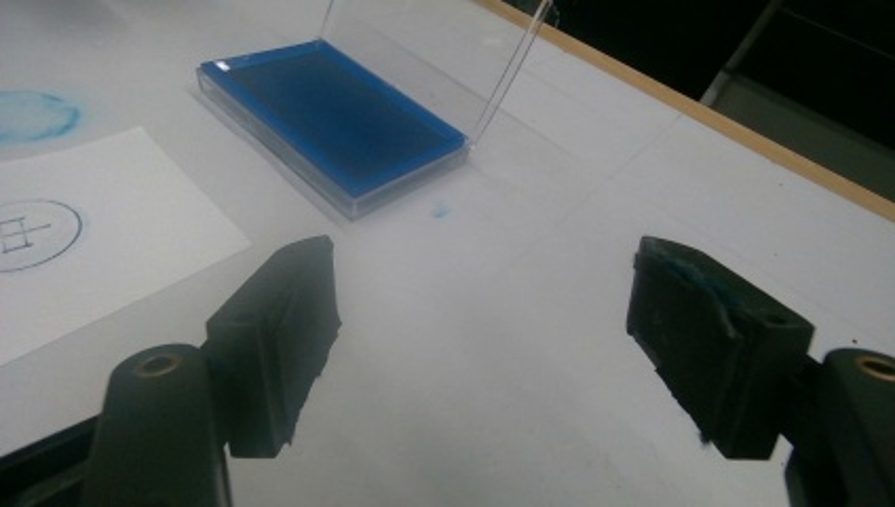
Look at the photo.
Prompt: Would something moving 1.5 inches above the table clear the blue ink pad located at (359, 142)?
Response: yes

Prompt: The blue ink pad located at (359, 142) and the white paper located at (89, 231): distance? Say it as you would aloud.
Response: five inches

